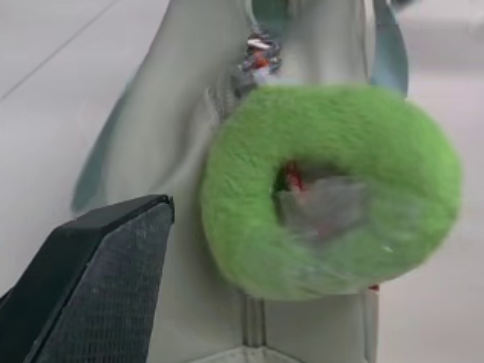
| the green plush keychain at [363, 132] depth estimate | 14 centimeters |
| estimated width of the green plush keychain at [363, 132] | 7 centimeters |
